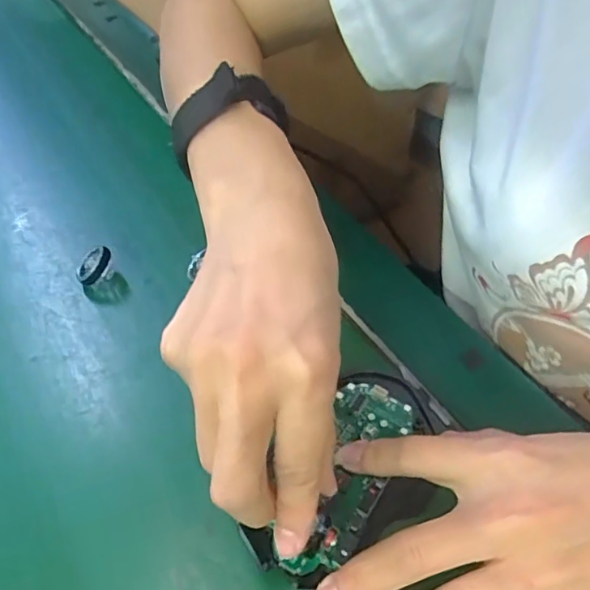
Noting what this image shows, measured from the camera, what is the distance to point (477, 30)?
0.889 feet

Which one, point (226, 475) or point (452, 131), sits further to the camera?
point (452, 131)

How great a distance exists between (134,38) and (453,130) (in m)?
0.390

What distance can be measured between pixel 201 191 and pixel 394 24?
13.6cm

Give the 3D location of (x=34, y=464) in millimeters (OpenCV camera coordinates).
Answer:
(-146, 95, 303)

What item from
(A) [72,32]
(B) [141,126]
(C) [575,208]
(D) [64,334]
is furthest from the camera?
(A) [72,32]

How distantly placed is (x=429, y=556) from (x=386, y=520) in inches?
2.65

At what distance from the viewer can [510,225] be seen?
26.0cm

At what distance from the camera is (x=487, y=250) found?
28.3 centimetres

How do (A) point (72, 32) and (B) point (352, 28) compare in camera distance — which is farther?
(A) point (72, 32)

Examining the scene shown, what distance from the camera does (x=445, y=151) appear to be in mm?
345

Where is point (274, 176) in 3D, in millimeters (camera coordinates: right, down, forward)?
(-9, -50, 229)

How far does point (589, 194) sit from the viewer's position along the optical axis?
0.748 ft

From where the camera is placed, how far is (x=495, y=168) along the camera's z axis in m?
0.268

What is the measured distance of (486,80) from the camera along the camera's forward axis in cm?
26.4

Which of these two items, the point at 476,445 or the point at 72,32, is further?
the point at 72,32

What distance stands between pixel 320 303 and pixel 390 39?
0.553ft

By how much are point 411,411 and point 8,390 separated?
0.718ft

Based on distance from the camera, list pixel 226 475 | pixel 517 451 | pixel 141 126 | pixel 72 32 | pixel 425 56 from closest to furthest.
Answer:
pixel 226 475 → pixel 517 451 → pixel 425 56 → pixel 141 126 → pixel 72 32

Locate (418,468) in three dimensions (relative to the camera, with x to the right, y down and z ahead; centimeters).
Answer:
(5.1, 7.1, 22.2)

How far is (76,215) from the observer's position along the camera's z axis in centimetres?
38.9

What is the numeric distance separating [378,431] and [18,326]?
0.713 feet

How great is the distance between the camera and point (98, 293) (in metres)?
0.340
